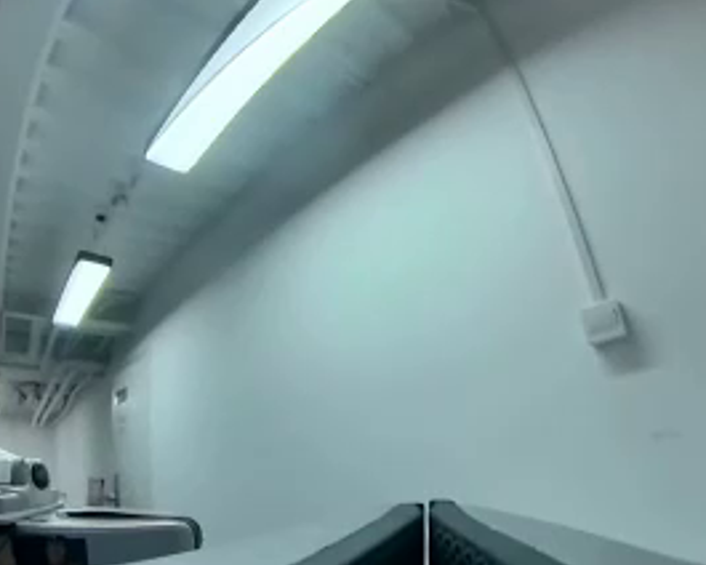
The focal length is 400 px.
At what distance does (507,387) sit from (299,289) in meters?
0.96

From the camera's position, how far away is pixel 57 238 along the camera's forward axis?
236.5cm

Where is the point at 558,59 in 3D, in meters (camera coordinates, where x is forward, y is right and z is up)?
(0.982, 0.565, 0.655)

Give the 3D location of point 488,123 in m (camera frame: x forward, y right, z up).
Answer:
(1.118, 0.394, 0.483)

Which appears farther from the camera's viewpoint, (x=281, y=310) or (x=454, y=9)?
(x=281, y=310)

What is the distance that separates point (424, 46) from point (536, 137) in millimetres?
701

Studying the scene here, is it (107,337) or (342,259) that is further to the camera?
(107,337)

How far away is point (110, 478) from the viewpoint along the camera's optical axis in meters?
3.28

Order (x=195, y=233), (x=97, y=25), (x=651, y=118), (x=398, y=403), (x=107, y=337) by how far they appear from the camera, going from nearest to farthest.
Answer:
(x=651, y=118) → (x=398, y=403) → (x=97, y=25) → (x=195, y=233) → (x=107, y=337)

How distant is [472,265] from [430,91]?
2.250ft

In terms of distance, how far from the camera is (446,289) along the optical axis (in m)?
1.11

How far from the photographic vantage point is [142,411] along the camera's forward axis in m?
2.79

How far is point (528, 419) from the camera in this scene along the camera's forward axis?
852 mm

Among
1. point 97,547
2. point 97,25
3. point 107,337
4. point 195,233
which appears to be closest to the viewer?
point 97,547

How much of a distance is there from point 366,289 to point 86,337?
3.45 meters

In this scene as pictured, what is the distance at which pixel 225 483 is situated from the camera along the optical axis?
179.5 cm

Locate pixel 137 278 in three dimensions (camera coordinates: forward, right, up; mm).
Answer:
(3014, -1670, 44)

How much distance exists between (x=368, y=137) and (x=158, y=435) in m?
2.29

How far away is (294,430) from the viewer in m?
1.48

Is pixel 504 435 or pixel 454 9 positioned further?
pixel 454 9

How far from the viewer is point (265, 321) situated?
5.810 feet

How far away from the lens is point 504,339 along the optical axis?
94.3 centimetres

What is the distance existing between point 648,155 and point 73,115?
2.16 meters
